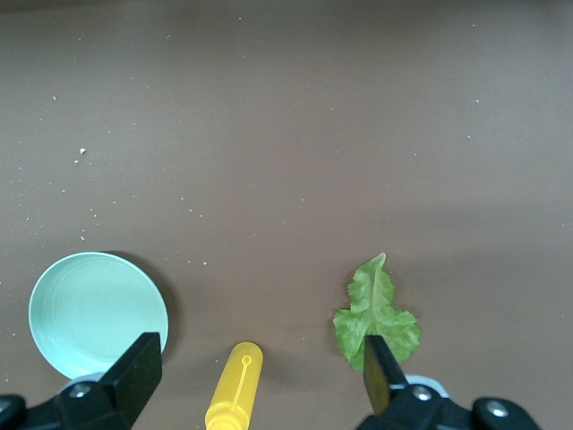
(1) Suppose a robot labels objects in order along a horizontal pass, and the green lettuce leaf gets a later label than the yellow squeeze bottle located at <229, 409>. Did it start at the left or right?
Solution: left
(2) Which direction, right or left in the image, do you nudge the yellow squeeze bottle located at <229, 409> to move it farther from the green lettuce leaf?
Solution: left
